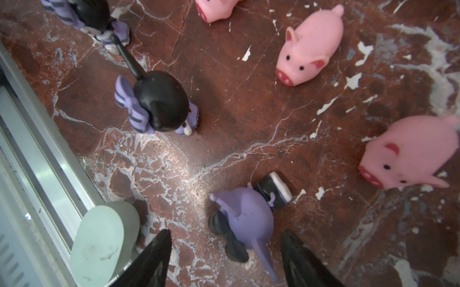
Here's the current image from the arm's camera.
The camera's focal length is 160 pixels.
If the dark figurine at (160, 108) were slid straight toward the lilac figurine at (243, 220), would it move right or left across the image? -> Right
When shrinking the frame from the left edge only, which survives the crop longest, the dark figurine at (160, 108) or the lilac figurine at (243, 220)? -> The lilac figurine
If the items were listed from top to bottom as they appear in the image, would the pig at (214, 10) come after the lilac figurine at (243, 220)? -> No
